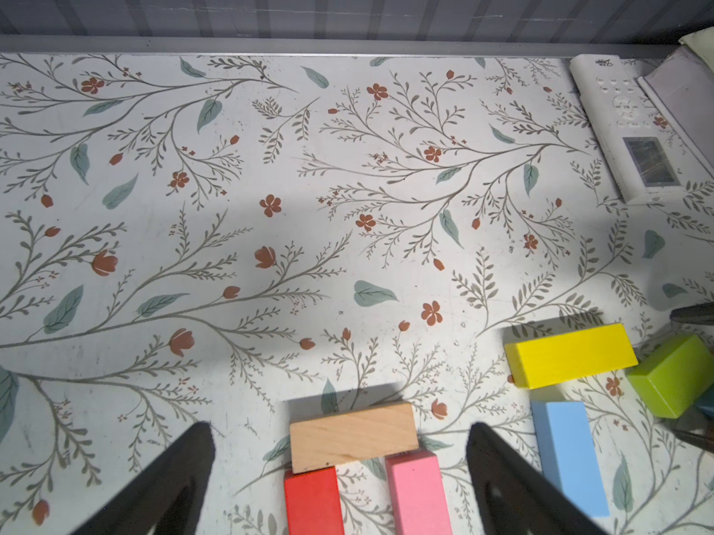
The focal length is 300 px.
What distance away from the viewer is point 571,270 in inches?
10.18

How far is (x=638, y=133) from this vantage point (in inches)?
11.66

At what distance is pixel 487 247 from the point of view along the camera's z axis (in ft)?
0.822

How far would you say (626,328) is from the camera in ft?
0.825

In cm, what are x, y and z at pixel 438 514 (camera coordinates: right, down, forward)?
(4.6, 13.1, 17.4)

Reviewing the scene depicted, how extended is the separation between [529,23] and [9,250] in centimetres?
51.9

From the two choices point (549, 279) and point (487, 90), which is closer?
point (549, 279)

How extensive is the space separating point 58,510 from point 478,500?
21.4 centimetres

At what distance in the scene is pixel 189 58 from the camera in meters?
0.253

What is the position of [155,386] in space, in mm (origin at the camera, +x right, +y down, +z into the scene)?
(-124, 69, 178)

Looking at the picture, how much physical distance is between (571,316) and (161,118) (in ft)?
1.168

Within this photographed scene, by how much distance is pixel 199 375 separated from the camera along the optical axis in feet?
0.603

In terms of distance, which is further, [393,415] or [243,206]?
[243,206]

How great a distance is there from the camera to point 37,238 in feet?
0.620

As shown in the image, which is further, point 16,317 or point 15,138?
point 15,138

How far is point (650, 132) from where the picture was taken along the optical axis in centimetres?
30.0

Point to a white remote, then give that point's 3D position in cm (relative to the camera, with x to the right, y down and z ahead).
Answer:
(624, 134), at (24.4, -11.5, 29.3)

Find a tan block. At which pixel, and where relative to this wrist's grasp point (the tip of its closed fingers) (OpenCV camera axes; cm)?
(353, 435), offset (0.3, 4.3, 8.3)

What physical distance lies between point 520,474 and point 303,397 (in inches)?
5.62
